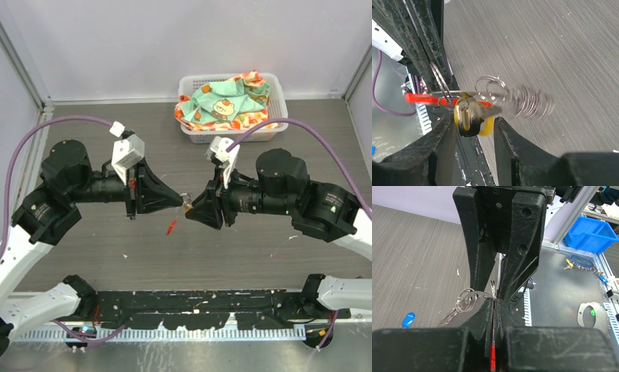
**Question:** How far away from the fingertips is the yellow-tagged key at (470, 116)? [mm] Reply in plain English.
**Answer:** The separation between the fingertips and the yellow-tagged key at (470, 116) measures 15 mm.

